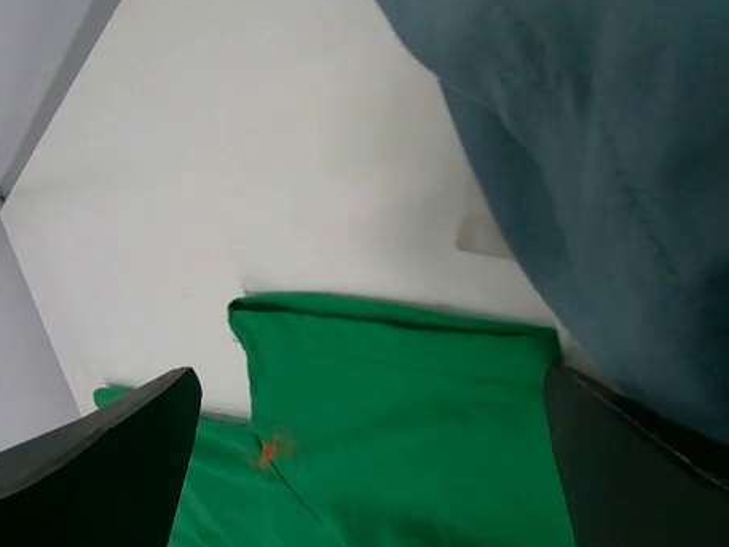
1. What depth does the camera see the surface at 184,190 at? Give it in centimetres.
31.1 centimetres
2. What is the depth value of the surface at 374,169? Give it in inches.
7.6 inches
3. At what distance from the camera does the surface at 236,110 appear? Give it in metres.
0.247 metres
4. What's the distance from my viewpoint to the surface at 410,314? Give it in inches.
7.7 inches
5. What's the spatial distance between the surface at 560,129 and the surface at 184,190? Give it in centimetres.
23.7 centimetres
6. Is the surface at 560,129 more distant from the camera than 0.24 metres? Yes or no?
no
